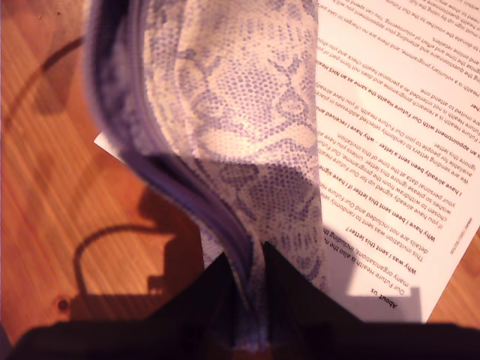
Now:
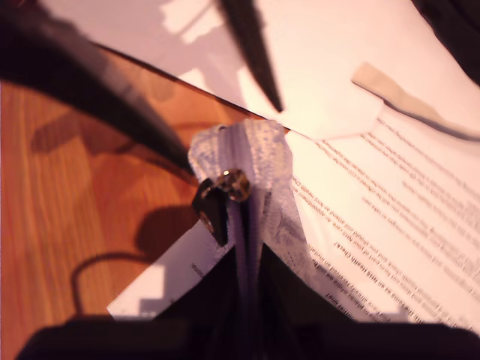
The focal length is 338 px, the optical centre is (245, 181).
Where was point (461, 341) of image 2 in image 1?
on the gripper
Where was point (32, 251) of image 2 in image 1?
[12, 156]
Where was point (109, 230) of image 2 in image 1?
[77, 119]
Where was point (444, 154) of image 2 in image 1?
out of view
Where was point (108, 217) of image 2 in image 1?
[73, 108]
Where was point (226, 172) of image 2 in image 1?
out of view
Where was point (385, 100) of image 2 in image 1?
out of view
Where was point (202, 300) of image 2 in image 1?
on the gripper
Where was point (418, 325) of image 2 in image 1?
on the gripper
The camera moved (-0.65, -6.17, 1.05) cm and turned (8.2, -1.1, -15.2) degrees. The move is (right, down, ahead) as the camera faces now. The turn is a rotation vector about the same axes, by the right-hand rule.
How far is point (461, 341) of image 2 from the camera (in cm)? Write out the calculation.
In image 1: it moves with the camera, so can't triangulate
Depth by eye ≈ 5.3 cm
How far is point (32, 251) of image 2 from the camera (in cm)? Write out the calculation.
In image 1: (12, 156)
Lens distortion: small
Corrected for the turn = (12, 156) rotated by (-8.2, 1.1, 15.2) degrees = (32, 146)
Disparity in y = 146 − 251 = -105 px
Pixels from centre = 146 − 181 = -35 px
Depth = (focal length × move down − pixels from centre × move ahead) / disparity = (338 × (-6.17) − (-35) × 1.05) / (-105) = (-2085.46 − (-36.75)) / (-105) = -2048.71 / (-105) = 19.5 cm
